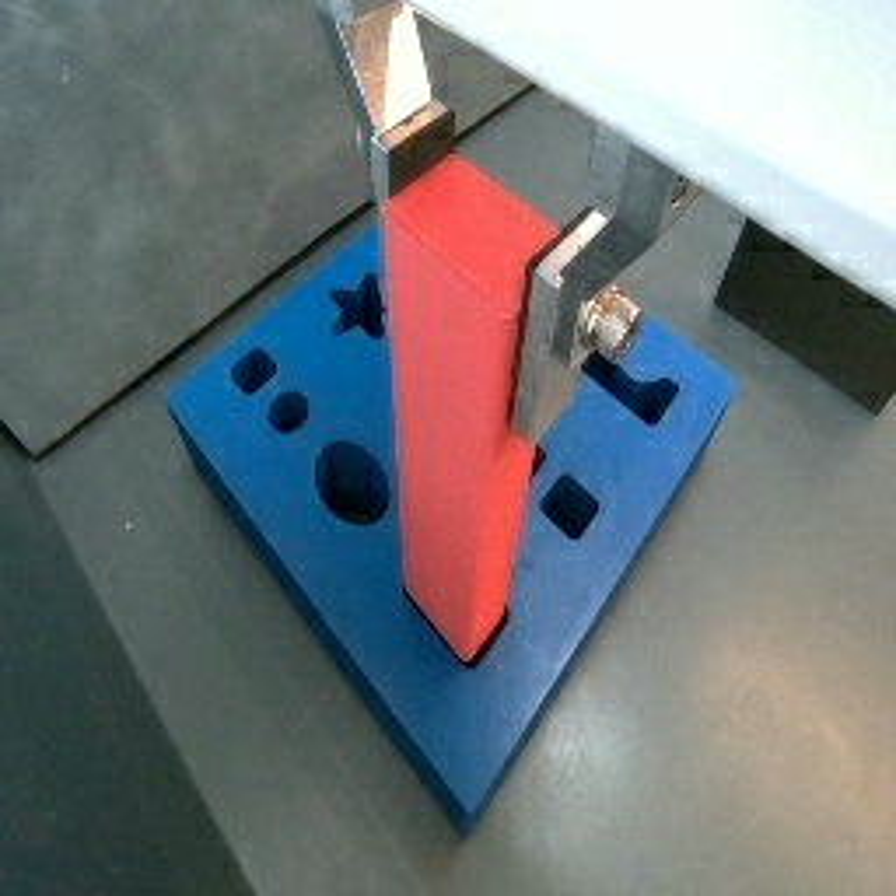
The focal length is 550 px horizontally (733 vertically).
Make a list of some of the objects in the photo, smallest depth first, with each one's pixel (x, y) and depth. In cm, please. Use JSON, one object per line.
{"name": "blue shape sorter board", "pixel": [288, 425], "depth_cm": 31.4}
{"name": "black block", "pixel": [841, 334], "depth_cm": 35.0}

